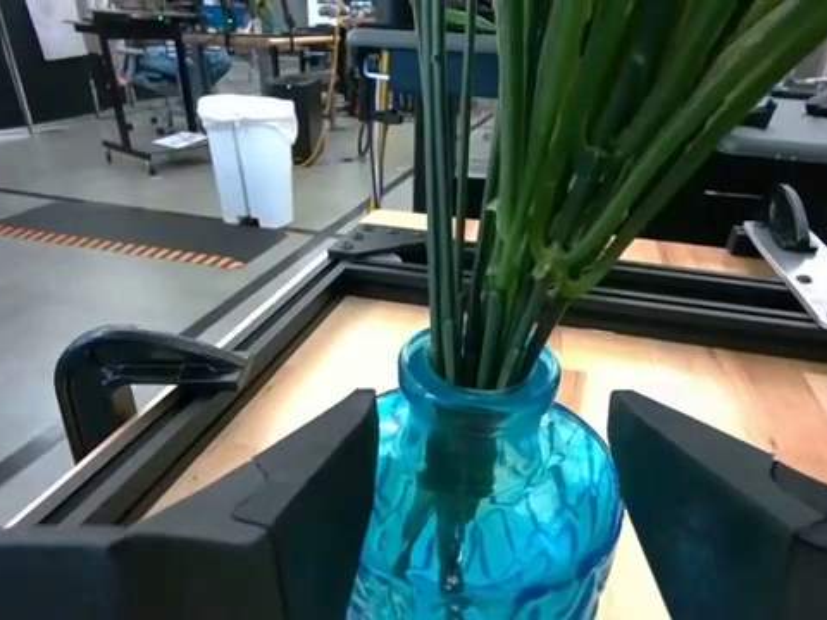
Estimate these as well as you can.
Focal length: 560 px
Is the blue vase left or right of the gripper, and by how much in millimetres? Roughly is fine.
I'd say 1 mm left.

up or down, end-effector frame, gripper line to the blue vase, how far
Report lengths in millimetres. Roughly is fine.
Moving 10 mm down aligns it.

